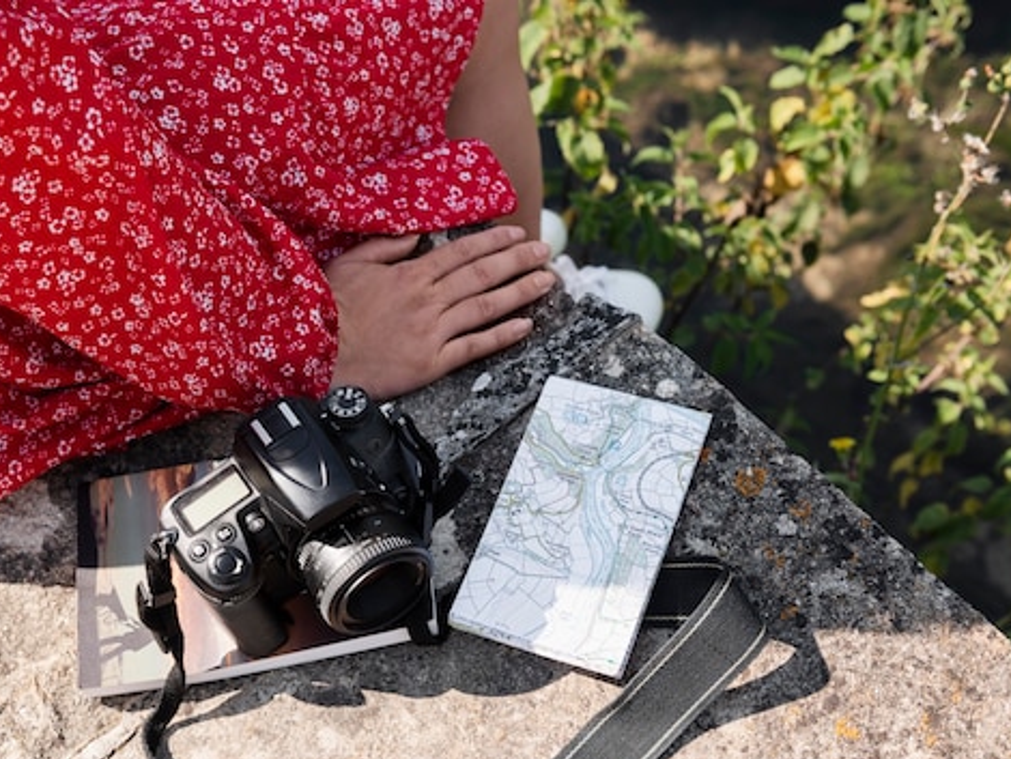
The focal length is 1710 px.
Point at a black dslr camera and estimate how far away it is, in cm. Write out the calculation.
Pixel: (310, 521)
Endpoints: (138, 598), (457, 478)
Size in the image = √((457 − 138)² + (598 − 478)²) = 341 px
Physical size ≈ 16.3 cm
Distance from the camera = focal length × physical size ÷ size in the image = 1710 × 16.3 ÷ 341 = 81.7 cm
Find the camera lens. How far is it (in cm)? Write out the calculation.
Pixel: (366, 570)
Endpoints: (310, 592), (424, 549)
Size in the image = √((424 − 310)² + (592 − 549)²) = 122 px
Physical size ≈ 5.8 cm
Distance from the camera = focal length × physical size ÷ size in the image = 1710 × 5.8 ÷ 122 = 81.3 cm
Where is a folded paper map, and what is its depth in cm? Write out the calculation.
Pixel: (581, 525)
Endpoints: (525, 648), (639, 396)
Size in the image = √((639 − 525)² + (648 − 396)²) = 277 px
Physical size ≈ 14.7 cm
Distance from the camera = focal length × physical size ÷ size in the image = 1710 × 14.7 ÷ 277 = 90.7 cm
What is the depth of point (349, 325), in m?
0.96
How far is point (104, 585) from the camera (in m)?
0.91
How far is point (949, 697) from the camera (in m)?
0.84
